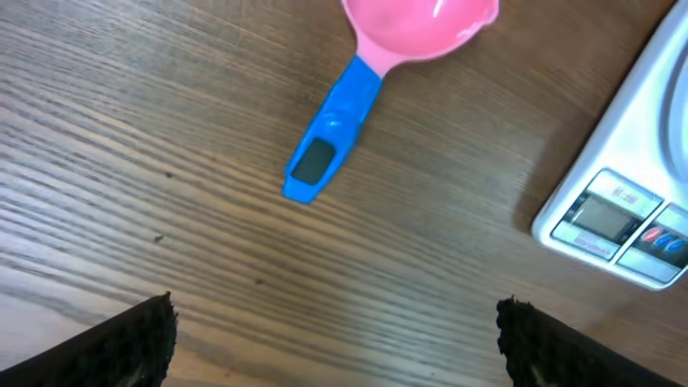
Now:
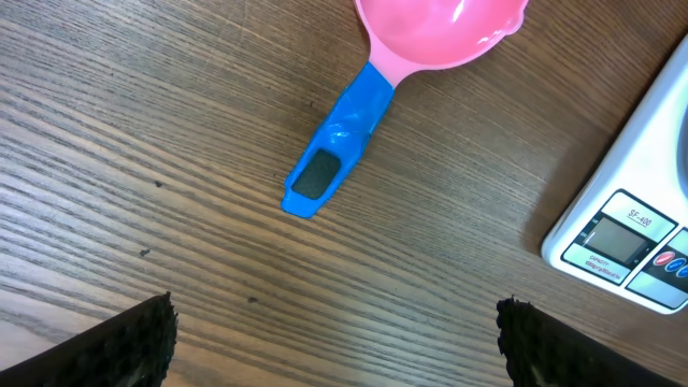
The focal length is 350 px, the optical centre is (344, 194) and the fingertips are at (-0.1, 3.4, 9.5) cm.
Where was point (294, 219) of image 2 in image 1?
[294, 205]
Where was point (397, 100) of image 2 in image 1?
[387, 90]
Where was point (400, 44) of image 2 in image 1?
[385, 38]
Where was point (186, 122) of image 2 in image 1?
[192, 117]
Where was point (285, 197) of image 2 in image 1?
[285, 183]
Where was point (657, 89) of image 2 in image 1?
[638, 71]
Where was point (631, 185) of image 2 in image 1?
[616, 164]
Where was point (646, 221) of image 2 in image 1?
[633, 198]
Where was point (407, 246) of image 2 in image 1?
[403, 228]
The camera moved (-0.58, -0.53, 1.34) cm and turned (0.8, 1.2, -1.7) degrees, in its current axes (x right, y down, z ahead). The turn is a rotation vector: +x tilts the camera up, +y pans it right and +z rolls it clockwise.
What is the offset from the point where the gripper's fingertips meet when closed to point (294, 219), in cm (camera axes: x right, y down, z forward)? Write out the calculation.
Same point in image 1: (294, 205)
Lens distortion: small
With the camera's turn undone = (294, 205) rotated by (-0.8, -1.2, 1.7) degrees = (286, 208)
Parallax in y = 208 - 219 = -11 px
Pixels from centre = 208 - 194 = 14 px
Depth = (focal length × move down - pixels from centre × move ahead) / parallax = (350 × (-0.53) - 14 × 1.34) / (-11) = (-185.5 - 18.76) / (-11) = -204.26 / (-11) = 18.6 cm
Right of the camera = (x - centre x) × depth / focal length = (294 - 344) × 18.6 / 350 = -2.7 cm
Down from the camera = (y - centre y) × depth / focal length = (219 - 194) × 18.6 / 350 = 1.3 cm
Offset = (right, down, depth) - fingertips = (-2.7, 1.3, 18.6) - (-0.1, 3.4, 9.5) = (-2.6, -2.1, 9.1) cm
Is that point where the fingertips would close? no
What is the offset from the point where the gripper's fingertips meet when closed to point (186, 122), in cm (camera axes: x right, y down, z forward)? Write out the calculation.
Same point in image 1: (192, 117)
Lens distortion: small
With the camera's turn undone = (192, 117) rotated by (-0.8, -1.2, 1.7) degrees = (186, 117)
Parallax in y = 117 - 122 = -5 px, too small to triangulate
Depth ≈ 16.1 cm
Right of the camera = (x - centre x) × depth / focal length = (186 - 344) × 16.1 / 350 = -7.3 cm
Down from the camera = (y - centre y) × depth / focal length = (122 - 194) × 16.1 / 350 = -3.3 cm
Offset = (right, down, depth) - fingertips = (-7.3, -3.3, 16.1) - (-0.1, 3.4, 9.5) = (-7.2, -6.7, 6.6) cm
Is that point where the fingertips would close? no
